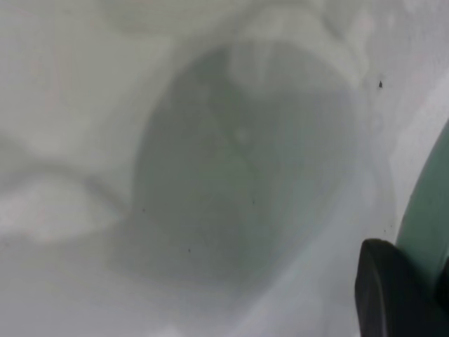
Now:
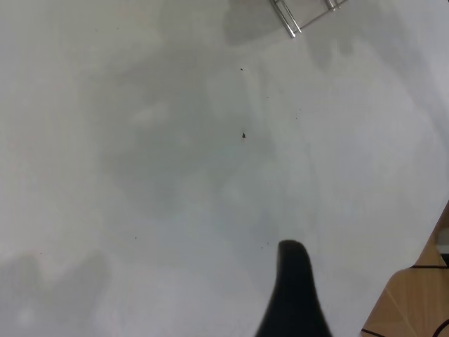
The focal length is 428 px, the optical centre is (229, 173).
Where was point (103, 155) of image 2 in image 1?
[226, 85]
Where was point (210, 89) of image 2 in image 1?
[350, 16]
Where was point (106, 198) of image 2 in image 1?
[225, 144]
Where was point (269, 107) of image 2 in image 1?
[409, 53]
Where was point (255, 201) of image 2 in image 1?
[383, 172]
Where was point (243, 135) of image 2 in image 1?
[380, 85]
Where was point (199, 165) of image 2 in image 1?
[330, 116]
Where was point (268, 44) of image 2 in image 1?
out of view
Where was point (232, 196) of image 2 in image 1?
[360, 161]
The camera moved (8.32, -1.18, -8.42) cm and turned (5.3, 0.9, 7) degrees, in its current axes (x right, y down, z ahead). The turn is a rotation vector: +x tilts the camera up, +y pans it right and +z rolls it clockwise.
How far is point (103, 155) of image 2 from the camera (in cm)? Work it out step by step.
In image 1: (226, 85)
Lens distortion: small
With the camera's turn undone = (226, 85) rotated by (-5.3, -0.9, -7) degrees = (211, 127)
Shift in x = 211 - 103 = 108 px
Pixels from centre = 211 - 229 = -18 px
Depth = (focal length × move right - pixels from centre × move ahead) / shift = (428 × 8.32 - (-18) × (-8.42)) / 108 = (3560.96 - 151.56) / 108 = 3409.4 / 108 = 31.6 cm
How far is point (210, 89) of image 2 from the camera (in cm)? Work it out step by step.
In image 1: (350, 16)
Lens distortion: small
With the camera's turn undone = (350, 16) rotated by (-5.3, -0.9, -7) degrees = (322, 47)
Shift in x = 322 - 210 = 112 px
Pixels from centre = 322 - 229 = 93 px
Depth = (focal length × move right - pixels from centre × move ahead) / shift = (428 × 8.32 - 93 × (-8.42)) / 112 = (3560.96 - (-783.06)) / 112 = 4344.02 / 112 = 38.8 cm
